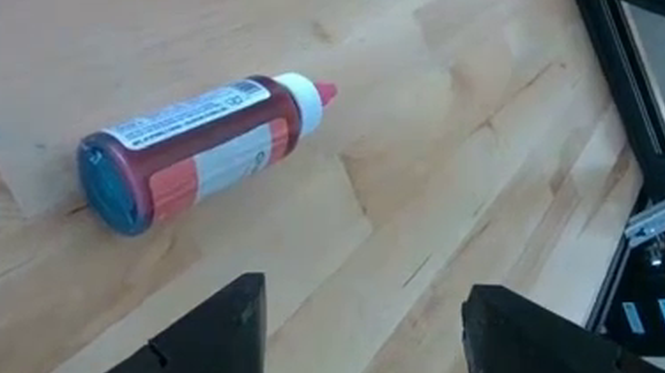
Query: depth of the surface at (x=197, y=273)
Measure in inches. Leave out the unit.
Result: 8.4
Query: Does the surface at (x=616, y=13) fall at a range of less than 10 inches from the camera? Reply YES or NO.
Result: NO
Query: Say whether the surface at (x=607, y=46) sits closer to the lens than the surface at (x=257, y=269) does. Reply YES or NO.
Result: NO
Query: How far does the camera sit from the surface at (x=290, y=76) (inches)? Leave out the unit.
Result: 9.1
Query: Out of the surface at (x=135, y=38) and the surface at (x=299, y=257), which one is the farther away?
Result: surface at (x=299, y=257)
